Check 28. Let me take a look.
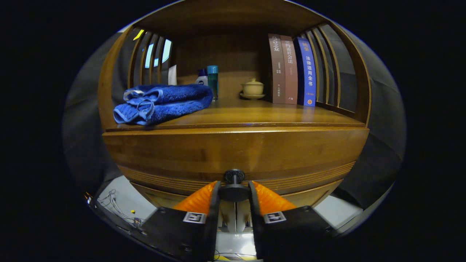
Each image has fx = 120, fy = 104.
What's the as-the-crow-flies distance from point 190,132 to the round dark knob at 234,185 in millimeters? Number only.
77
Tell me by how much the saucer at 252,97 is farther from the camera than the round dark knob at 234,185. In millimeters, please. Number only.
239
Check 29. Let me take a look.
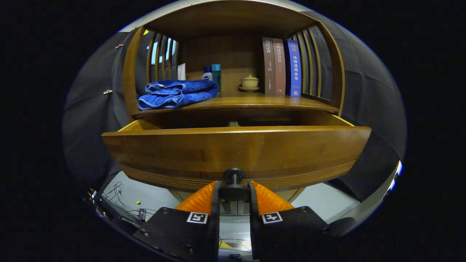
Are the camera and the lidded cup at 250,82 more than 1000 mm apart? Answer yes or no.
No
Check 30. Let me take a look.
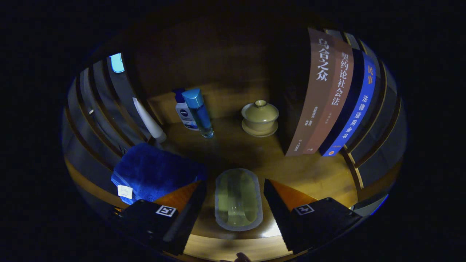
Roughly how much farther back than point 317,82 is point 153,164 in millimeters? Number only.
74
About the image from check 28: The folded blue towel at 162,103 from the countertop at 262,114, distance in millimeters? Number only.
151
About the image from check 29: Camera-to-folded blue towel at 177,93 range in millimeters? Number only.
217
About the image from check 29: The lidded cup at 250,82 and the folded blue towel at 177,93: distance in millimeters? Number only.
291
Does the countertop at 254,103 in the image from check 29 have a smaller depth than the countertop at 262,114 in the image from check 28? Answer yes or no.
No
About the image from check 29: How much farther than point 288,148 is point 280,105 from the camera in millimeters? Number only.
76
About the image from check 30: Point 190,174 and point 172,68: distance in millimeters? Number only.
278
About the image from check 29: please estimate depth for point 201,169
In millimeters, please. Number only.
148
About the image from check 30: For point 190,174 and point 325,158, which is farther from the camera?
point 325,158
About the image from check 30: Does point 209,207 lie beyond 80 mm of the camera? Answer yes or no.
Yes
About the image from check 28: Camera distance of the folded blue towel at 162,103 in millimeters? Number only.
149
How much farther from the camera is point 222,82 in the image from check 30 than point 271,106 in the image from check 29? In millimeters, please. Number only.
51
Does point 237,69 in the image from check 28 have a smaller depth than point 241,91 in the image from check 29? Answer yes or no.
Yes
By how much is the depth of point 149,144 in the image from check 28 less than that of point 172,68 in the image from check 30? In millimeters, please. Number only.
92
